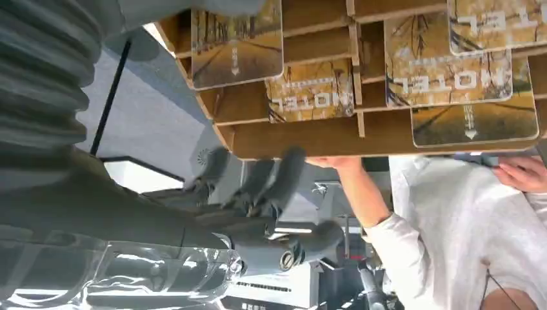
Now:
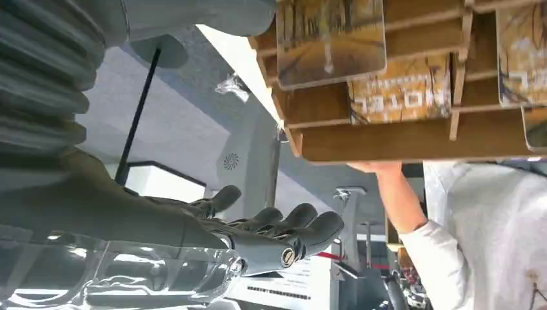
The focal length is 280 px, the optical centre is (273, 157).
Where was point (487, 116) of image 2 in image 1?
[394, 116]
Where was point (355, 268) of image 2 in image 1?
[332, 260]
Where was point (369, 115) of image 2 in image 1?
[285, 115]
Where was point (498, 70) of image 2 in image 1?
[385, 76]
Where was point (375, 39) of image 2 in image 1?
[274, 44]
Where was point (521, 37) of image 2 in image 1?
[403, 46]
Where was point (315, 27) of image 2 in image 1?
[225, 32]
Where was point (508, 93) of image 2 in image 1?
[393, 96]
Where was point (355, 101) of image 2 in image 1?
[272, 101]
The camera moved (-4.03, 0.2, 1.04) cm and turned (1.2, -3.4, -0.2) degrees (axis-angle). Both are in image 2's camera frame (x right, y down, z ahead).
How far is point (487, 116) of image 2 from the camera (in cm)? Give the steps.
Match in image 1: (394, 116)
Lens distortion: small
Without the rotation = (394, 116) rotated by (-1.2, 3.4, 0.2) degrees = (414, 121)
Parallax in x = 414 - 487 = -73 px
Pixels from centre = 414 - 273 = 141 px
Depth = (focal length * move right - pixels from centre * move ahead) / parallax = (280 * (-4.03) - 141 * 1.04) / (-73) = (-1128.4 - 146.64) / (-73) = -1275.04 / (-73) = 17.5 cm
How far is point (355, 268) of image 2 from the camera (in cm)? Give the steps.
Match in image 1: (332, 260)
Lens distortion: small
Without the rotation = (332, 260) rotated by (-1.2, 3.4, 0.2) degrees = (350, 269)
Parallax in x = 350 - 355 = -5 px, too small to triangulate
Estimated depth ~ 254.6 cm
